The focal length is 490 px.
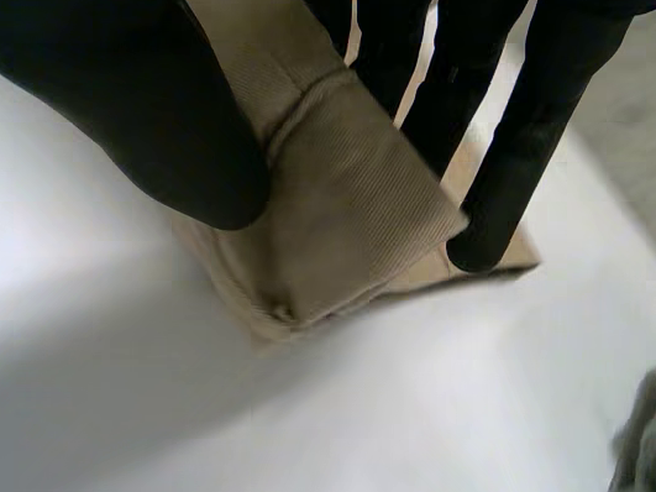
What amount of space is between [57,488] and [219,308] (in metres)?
0.092

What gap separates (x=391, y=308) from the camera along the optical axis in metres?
0.285

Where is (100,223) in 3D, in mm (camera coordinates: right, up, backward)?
(-98, 10, -209)

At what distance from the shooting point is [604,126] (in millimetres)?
651

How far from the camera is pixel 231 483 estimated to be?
184 mm

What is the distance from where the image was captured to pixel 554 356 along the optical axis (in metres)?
0.359

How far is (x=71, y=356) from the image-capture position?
0.175 meters

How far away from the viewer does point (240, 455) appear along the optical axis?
0.191 m

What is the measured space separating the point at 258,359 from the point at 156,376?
0.153 feet

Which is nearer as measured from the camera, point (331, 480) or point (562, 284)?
point (331, 480)

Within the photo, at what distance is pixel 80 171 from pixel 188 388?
4.23 inches

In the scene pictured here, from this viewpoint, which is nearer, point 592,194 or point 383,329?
point 383,329

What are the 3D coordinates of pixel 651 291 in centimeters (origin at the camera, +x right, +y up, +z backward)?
(37.1, -5.2, -55.4)

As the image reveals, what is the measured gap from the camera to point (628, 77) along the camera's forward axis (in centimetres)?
62.1

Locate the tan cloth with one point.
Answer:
[344,210]

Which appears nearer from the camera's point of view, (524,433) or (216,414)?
(216,414)

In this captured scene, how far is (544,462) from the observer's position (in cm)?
29.2

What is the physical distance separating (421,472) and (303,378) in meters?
0.078
